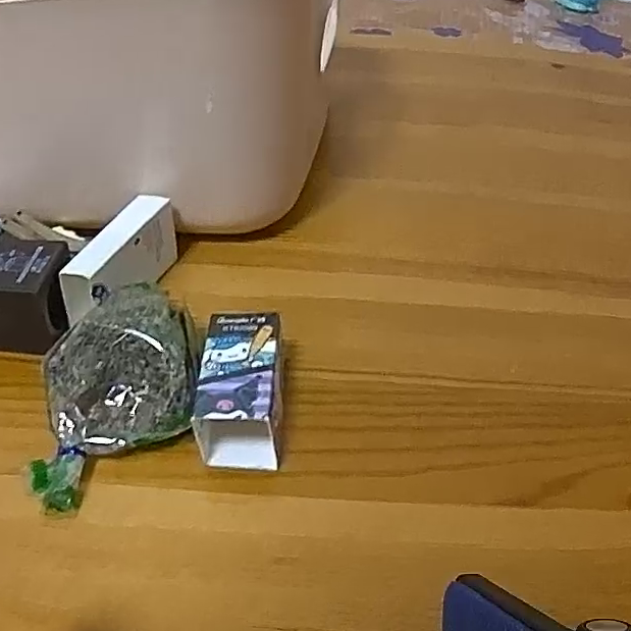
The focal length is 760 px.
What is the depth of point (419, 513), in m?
0.230
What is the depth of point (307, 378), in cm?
27.3
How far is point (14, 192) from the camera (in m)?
0.326
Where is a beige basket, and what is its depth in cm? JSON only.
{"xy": [59, 68], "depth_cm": 27.0}
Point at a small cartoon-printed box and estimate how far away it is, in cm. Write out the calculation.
Location: (241, 367)
Edges: (196, 389), (281, 391)
Span in pixels = sqrt((281 - 196)^2 + (391 - 389)^2) = 85 px
Actual span: about 2.7 cm
Depth = focal length * actual span / span in pixels = 760 * 2.7 / 85 = 24.1 cm
